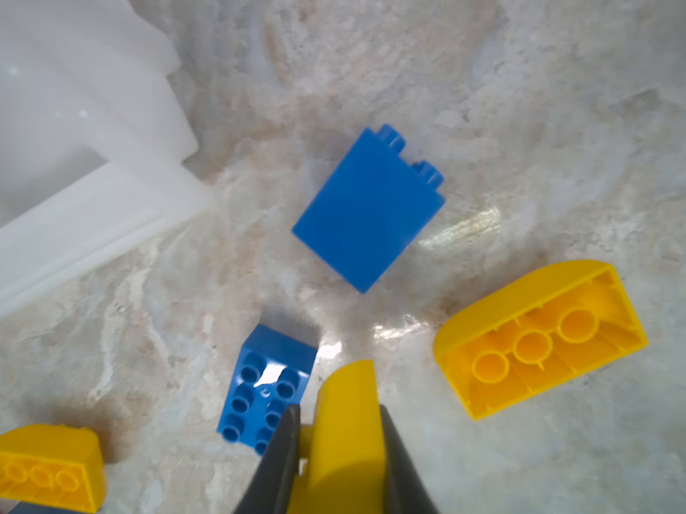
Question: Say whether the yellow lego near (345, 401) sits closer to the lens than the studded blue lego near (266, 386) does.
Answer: yes

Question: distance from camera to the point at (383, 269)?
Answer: I'd say 95 millimeters.

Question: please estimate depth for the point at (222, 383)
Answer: I'd say 154 millimeters.

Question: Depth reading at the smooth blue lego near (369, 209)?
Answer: The camera is 90 millimeters from the smooth blue lego near (369, 209).

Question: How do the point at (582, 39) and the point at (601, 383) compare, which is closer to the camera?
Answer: The point at (582, 39) is closer.

